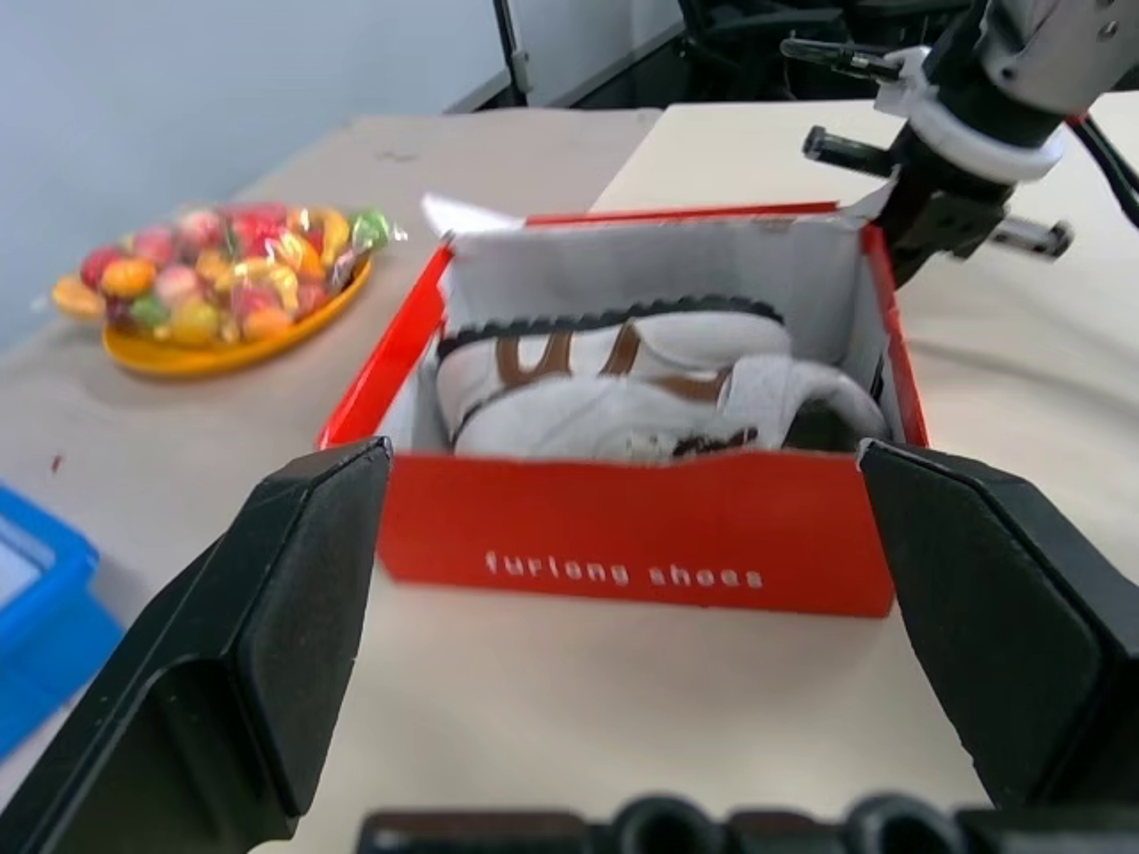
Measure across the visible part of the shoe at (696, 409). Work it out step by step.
Actual size ≈ 15.0 cm
Endpoints: (458, 435), (865, 392)
Apparent size = √((865 - 458)² + (435 - 392)²) = 409 px
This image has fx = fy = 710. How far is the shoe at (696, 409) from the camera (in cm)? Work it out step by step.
Depth = focal length · actual size / apparent size = 710 · 15.0 / 409 = 26.0 cm
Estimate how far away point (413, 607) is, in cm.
28.5
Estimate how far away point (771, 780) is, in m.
0.214
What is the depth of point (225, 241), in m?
0.462
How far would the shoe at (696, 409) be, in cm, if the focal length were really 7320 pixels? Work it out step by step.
Depth = focal length · actual size / apparent size = 7320 · 15.0 / 409 = 268.5 cm
